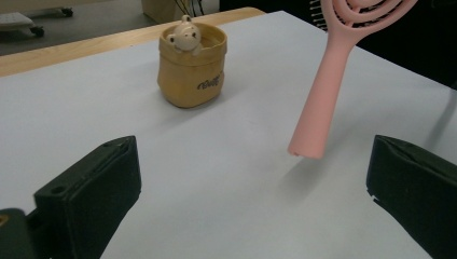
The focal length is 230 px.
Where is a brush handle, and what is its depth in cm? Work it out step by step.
Position in the image: (306, 146)
Edges: (304, 156), (345, 40)
Size in pixels = √((345 − 304)² + (156 − 40)²) = 123 px
Actual size ≈ 9.8 cm
Distance = focal length × actual size ÷ size in pixels = 230 × 9.8 ÷ 123 = 18.3 cm
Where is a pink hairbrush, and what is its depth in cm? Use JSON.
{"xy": [356, 18], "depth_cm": 17.3}
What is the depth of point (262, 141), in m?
0.27
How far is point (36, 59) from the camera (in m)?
0.36
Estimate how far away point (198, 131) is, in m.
0.27
